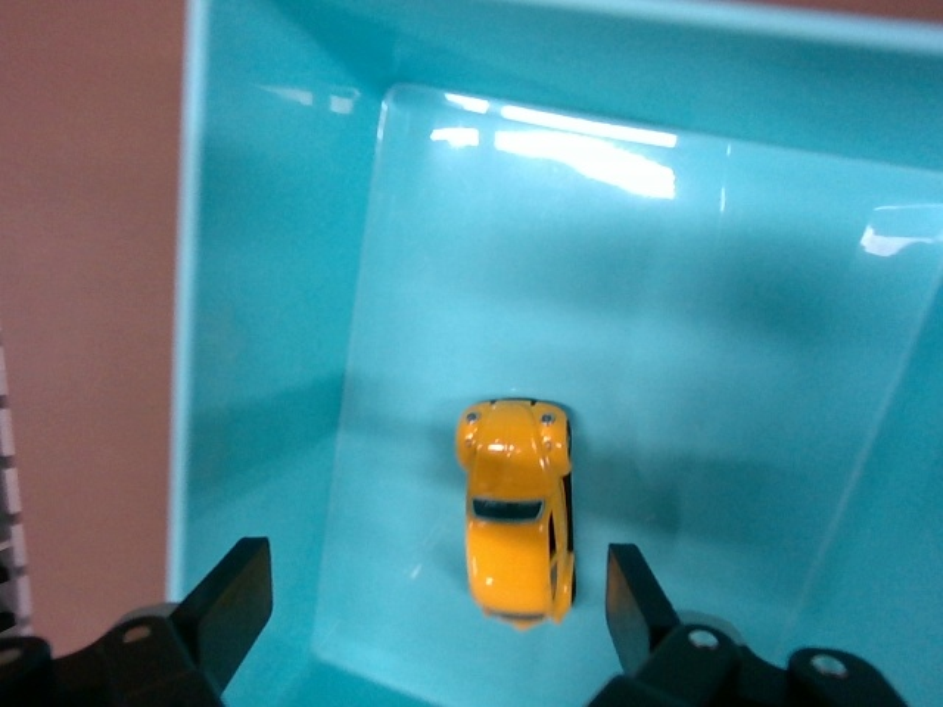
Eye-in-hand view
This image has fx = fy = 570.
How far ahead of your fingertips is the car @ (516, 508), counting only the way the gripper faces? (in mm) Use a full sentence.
The fingertips would draw even with the car @ (516, 508) after a forward move of 63 mm.
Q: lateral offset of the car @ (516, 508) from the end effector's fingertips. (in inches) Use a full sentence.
The TCP must translate sideways to align with the car @ (516, 508), by 1.0 in right.
